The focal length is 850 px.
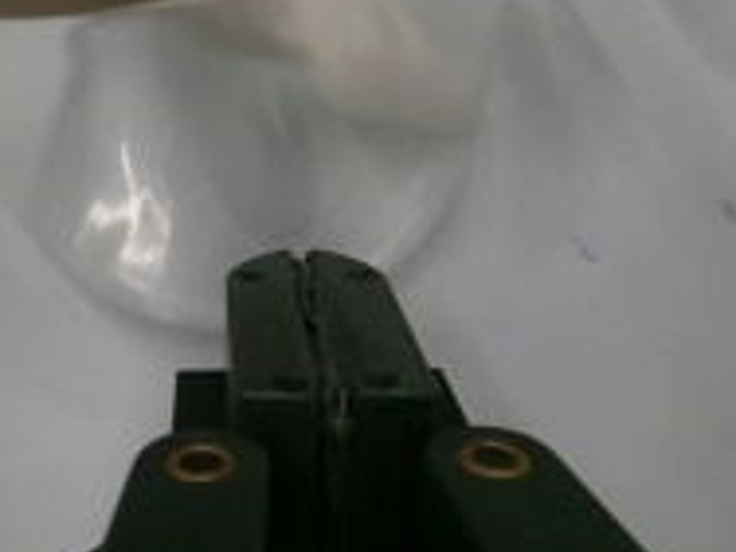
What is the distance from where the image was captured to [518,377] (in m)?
0.13

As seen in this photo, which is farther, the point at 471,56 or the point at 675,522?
the point at 471,56

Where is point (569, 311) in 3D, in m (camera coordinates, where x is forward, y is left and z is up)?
(0.136, -0.030, -0.005)

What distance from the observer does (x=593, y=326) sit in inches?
5.29

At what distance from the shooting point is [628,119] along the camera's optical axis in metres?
0.15

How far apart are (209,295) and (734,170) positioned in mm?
85

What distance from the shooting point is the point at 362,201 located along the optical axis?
0.475 ft

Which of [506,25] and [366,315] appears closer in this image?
[366,315]

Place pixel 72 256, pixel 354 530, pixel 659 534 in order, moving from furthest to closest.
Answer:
pixel 72 256
pixel 659 534
pixel 354 530

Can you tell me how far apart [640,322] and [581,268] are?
0.01m

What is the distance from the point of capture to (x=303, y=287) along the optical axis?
3.91 inches

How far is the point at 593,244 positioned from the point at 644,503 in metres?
0.04

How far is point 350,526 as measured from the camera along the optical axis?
0.08 metres

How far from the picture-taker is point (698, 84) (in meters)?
0.15

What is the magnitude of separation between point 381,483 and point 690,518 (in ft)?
0.21

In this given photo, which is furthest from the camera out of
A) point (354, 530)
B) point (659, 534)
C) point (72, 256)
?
point (72, 256)

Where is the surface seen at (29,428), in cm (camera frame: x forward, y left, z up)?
(13.0, 5.4, -2.5)

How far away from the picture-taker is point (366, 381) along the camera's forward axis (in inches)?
3.07

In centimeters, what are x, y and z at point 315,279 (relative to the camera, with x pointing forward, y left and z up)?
(9.8, 0.6, 0.0)

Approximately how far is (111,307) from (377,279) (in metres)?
0.06

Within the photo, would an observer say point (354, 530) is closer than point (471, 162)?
Yes

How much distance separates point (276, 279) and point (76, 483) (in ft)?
0.18

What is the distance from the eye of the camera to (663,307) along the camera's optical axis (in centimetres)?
13.5
